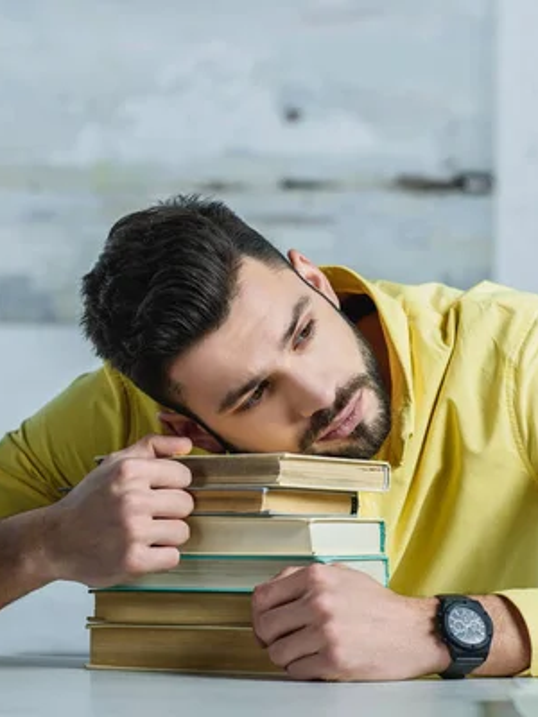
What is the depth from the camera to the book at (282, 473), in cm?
127.0
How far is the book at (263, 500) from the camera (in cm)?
127.5
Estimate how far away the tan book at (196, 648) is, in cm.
131.0
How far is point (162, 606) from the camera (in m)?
1.32
